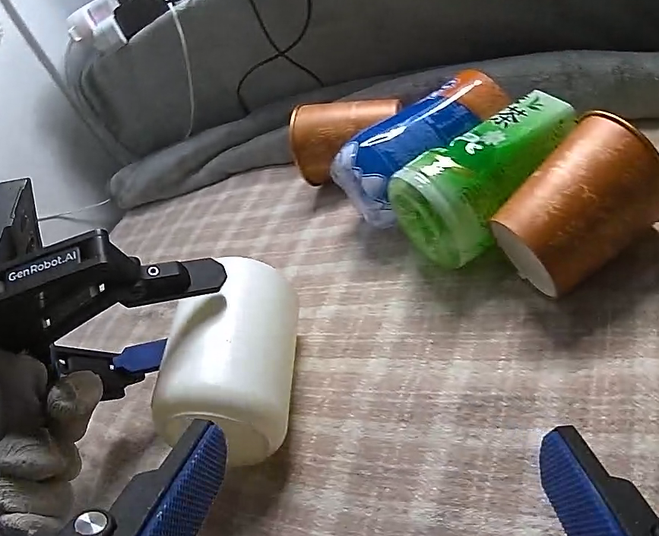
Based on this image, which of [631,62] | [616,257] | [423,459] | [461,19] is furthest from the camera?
[461,19]

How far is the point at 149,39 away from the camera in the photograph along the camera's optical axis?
0.454 m

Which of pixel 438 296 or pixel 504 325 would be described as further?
pixel 438 296

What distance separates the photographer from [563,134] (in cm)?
24.0

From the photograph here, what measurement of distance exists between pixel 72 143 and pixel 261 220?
391 mm

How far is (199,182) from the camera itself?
519mm

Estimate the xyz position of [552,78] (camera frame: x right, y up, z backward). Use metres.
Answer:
(0.159, 0.143, -0.297)

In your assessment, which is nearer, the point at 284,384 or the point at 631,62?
the point at 284,384

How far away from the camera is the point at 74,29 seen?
448mm

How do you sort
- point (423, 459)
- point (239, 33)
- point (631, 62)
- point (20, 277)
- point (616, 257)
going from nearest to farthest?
point (20, 277) < point (423, 459) < point (616, 257) < point (631, 62) < point (239, 33)

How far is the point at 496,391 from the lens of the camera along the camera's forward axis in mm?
203

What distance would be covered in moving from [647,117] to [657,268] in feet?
0.468

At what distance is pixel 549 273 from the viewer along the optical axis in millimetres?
195

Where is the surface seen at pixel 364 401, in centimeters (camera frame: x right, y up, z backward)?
(1.8, -6.9, -23.6)

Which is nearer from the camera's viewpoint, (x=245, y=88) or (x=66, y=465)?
(x=66, y=465)

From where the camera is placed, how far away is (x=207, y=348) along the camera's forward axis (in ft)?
0.699

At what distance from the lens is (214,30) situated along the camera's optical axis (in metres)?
0.421

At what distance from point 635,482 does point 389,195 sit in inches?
7.99

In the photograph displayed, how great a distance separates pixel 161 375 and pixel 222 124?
381 millimetres

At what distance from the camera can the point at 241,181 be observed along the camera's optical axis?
483 mm

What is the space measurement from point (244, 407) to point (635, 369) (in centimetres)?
17.8

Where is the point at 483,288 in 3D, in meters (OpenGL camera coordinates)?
(0.086, -0.011, -0.251)
